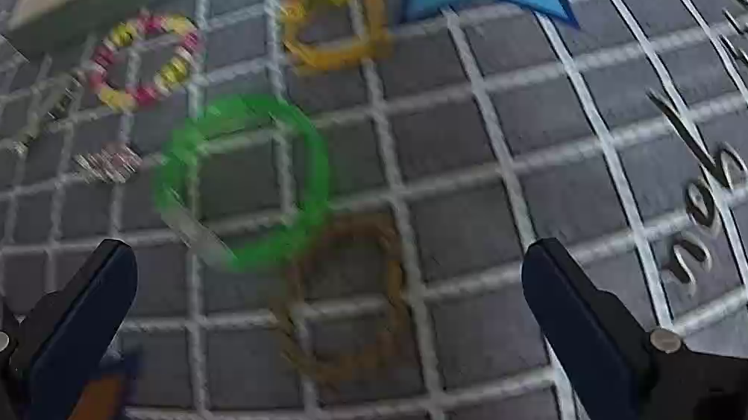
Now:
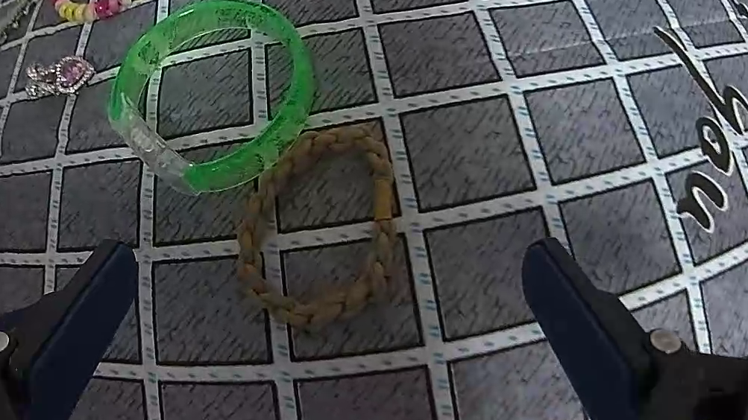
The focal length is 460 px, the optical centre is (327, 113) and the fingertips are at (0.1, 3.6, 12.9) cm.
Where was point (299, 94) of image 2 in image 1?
[320, 188]
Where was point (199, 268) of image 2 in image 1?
[242, 334]
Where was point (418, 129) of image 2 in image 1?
[423, 212]
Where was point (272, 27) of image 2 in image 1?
[295, 122]
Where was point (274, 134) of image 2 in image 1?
[300, 222]
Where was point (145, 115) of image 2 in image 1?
[188, 204]
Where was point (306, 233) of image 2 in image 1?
[331, 305]
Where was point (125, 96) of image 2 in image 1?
[170, 188]
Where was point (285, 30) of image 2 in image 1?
[306, 125]
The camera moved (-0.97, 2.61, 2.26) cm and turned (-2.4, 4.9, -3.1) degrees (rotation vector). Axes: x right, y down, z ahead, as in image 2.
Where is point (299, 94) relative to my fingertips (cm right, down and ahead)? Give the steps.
Same point in image 1: (320, 188)
Lens distortion: small
Without the rotation = (320, 188) rotated by (2.4, -4.9, 3.1) degrees = (277, 167)
Disparity in y = 167 - 94 = 73 px
Pixels from centre = 167 - 113 = 54 px
Depth = (focal length * move down - pixels from centre * move ahead) / disparity = (460 * 2.61 - 54 * 2.26) / 73 = (1200.6 - 122.04) / 73 = 1078.56 / 73 = 14.8 cm
Right of the camera = (x - centre x) * depth / focal length = (299 - 327) * 14.8 / 460 = -0.9 cm
Down from the camera = (y - centre y) * depth / focal length = (94 - 113) * 14.8 / 460 = -0.6 cm
From the fingertips = (right, down, depth) - fingertips = (-0.9, -0.6, 14.8) - (0.1, 3.6, 12.9) = (-1.0, -4.2, 1.9) cm
Between the fingers? no
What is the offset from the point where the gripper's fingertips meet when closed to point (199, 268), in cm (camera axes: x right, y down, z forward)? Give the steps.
Same point in image 1: (242, 334)
Lens distortion: too large to triangulate
Depth by eye ≈ 13.3 cm
Right of the camera ≈ -4.0 cm
Down from the camera ≈ 4.8 cm
From the fingertips = (right, down, depth) - fingertips = (-4.0, 4.8, 13.3) - (0.1, 3.6, 12.9) = (-4.1, 1.2, 0.4) cm
Between the fingers? maybe
